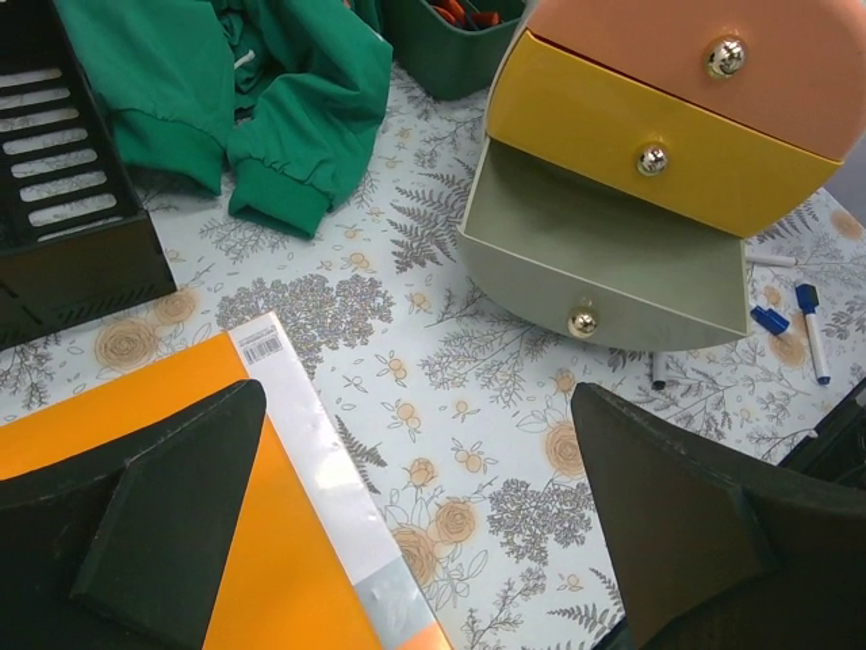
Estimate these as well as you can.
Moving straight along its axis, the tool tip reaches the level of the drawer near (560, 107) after 10 inches.
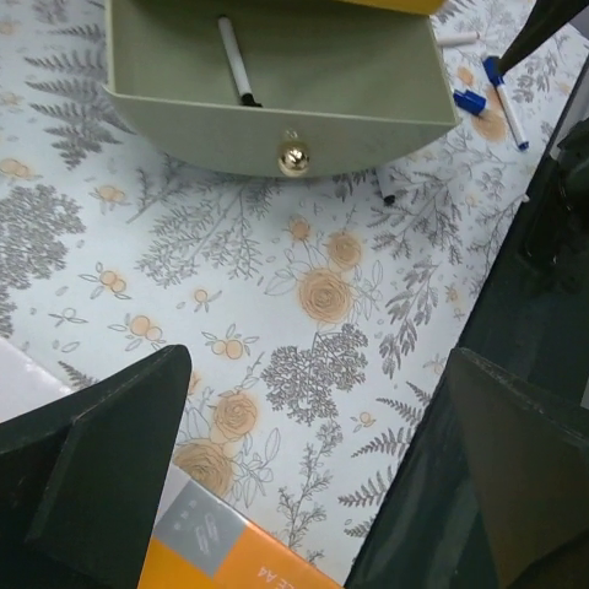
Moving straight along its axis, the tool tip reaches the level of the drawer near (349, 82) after 11 inches.
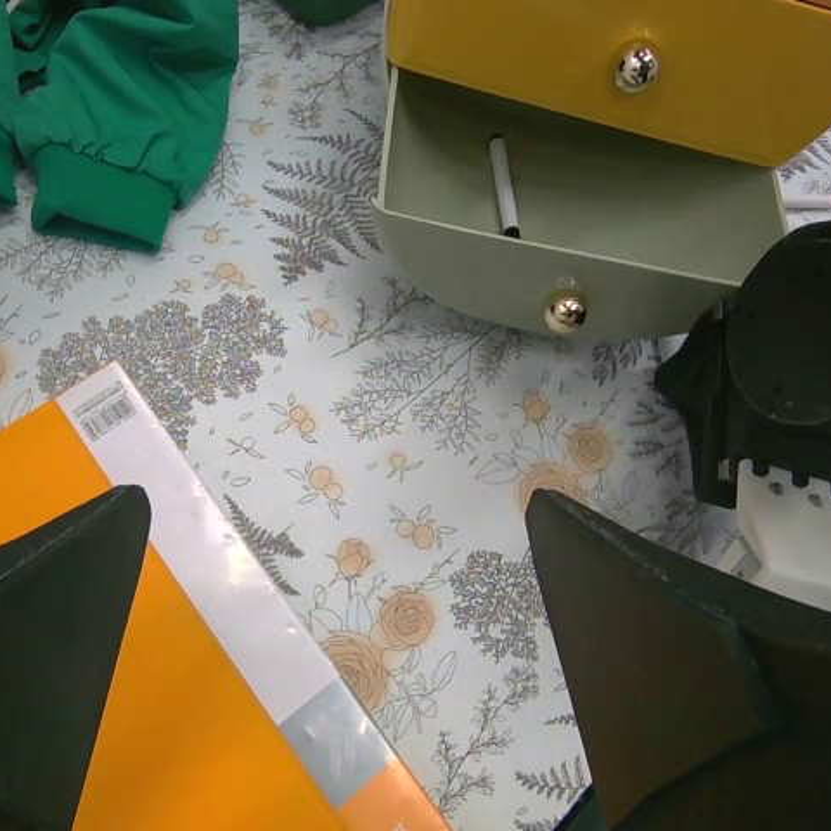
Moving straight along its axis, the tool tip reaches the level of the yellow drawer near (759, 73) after 9 inches.
